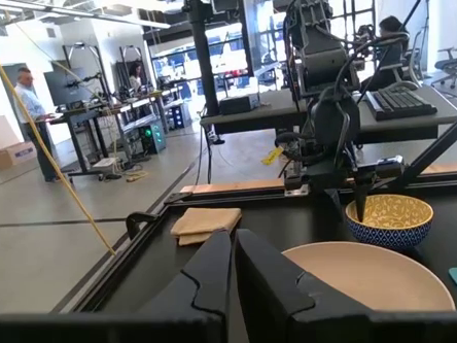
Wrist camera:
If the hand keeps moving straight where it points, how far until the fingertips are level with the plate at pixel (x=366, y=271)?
26.9 cm from the fingertips.
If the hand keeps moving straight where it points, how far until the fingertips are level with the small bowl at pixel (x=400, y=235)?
31.8 cm from the fingertips.
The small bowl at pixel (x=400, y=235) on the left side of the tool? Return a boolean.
false
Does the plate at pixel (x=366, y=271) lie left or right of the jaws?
Right for the plate at pixel (x=366, y=271).
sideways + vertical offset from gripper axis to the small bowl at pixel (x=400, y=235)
It's 26.5 cm to the right and 16.4 cm down in the gripper's frame.
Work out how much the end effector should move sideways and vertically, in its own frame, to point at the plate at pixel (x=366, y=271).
Aligning the claw with the plate at pixel (x=366, y=271) in the end effector's frame takes 20.0 cm to the right and 19.1 cm down.
